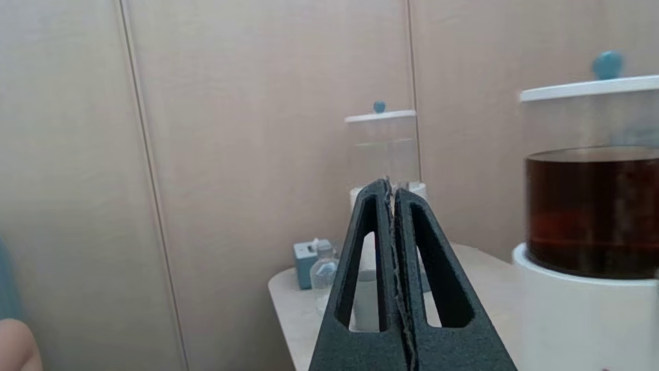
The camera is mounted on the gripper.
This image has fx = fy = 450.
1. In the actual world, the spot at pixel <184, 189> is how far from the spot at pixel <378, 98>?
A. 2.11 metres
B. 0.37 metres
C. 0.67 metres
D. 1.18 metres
C
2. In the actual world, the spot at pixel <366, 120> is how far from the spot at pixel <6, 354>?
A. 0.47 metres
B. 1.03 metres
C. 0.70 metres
B
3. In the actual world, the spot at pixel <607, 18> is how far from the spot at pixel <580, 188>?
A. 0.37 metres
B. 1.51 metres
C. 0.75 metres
B
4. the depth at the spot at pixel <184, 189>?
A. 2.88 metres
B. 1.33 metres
B
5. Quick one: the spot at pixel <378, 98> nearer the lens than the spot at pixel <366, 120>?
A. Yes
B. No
B
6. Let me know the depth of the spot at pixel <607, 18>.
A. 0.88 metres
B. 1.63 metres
B
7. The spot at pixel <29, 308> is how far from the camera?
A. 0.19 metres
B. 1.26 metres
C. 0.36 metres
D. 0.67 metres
B
